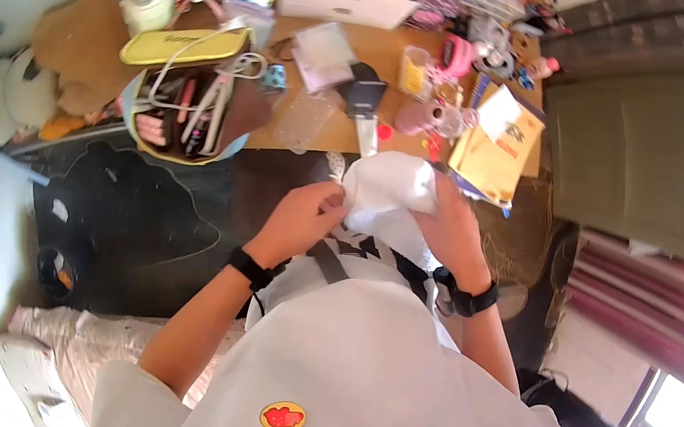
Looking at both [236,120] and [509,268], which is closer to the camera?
[236,120]

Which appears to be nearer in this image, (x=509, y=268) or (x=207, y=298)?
(x=207, y=298)

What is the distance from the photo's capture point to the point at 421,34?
2.009 feet

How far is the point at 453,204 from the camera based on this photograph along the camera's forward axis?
15.52 inches

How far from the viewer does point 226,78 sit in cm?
48.8

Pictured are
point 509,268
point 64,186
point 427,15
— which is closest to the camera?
point 427,15

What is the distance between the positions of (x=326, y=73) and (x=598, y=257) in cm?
187.1

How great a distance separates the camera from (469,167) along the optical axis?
695mm

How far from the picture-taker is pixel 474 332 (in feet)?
1.23

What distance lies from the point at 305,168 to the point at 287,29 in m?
0.40

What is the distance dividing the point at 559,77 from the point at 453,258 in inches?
65.41

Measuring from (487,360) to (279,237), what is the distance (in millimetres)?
321

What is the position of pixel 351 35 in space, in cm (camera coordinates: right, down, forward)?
(1.9, -37.3, 58.7)

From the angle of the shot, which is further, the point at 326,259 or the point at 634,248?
the point at 634,248

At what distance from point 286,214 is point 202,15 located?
0.55 m

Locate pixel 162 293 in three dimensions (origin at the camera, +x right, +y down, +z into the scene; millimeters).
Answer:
(-841, 359, 1285)

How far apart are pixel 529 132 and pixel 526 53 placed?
0.723 ft

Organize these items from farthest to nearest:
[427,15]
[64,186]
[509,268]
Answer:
[509,268]
[64,186]
[427,15]

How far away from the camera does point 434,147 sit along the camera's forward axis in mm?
691

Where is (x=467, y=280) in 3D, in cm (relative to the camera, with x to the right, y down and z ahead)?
(16.0, 8.3, 37.7)

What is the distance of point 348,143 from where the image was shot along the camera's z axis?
64.5 centimetres

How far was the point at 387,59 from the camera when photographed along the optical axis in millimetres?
618

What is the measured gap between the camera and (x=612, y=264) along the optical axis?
133.8 cm
